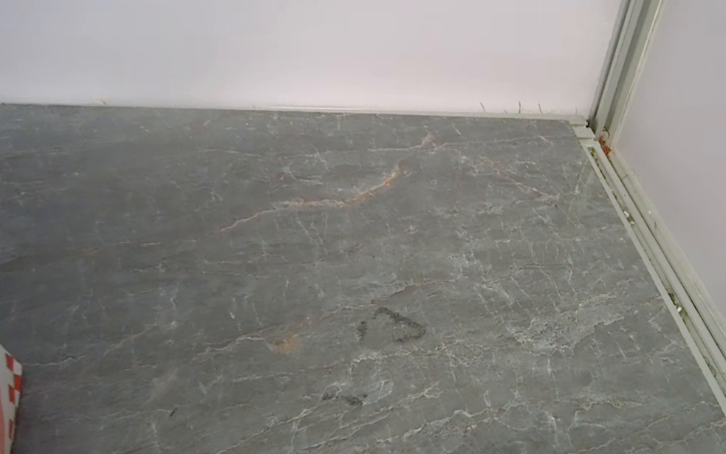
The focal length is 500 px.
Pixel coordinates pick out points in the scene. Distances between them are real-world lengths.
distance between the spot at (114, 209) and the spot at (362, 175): 21cm
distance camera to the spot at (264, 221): 47cm
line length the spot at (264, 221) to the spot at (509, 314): 23cm
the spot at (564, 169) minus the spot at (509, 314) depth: 14cm
